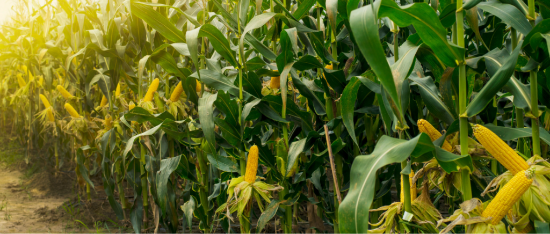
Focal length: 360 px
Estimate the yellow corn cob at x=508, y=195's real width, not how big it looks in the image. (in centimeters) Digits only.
5.2
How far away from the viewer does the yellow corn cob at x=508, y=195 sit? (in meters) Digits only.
0.904
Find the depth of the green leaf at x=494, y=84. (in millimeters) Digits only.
915
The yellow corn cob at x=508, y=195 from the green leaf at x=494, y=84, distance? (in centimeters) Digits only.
28.3
